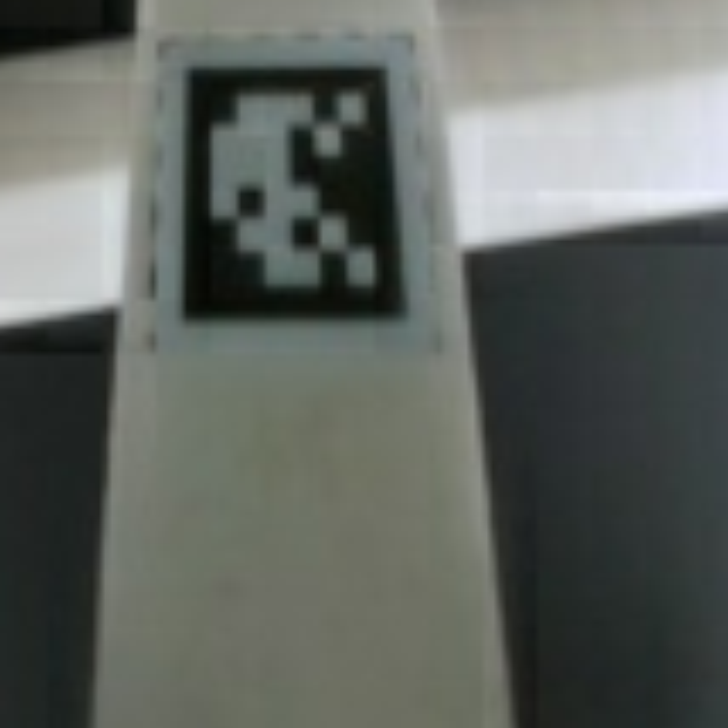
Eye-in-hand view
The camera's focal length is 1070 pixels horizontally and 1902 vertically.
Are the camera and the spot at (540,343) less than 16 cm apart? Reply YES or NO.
NO
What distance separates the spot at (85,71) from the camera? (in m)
0.24
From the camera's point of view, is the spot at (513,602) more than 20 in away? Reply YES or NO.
NO
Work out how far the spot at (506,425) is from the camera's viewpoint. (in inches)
12
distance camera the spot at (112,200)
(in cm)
22
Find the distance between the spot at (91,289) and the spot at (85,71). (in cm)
3
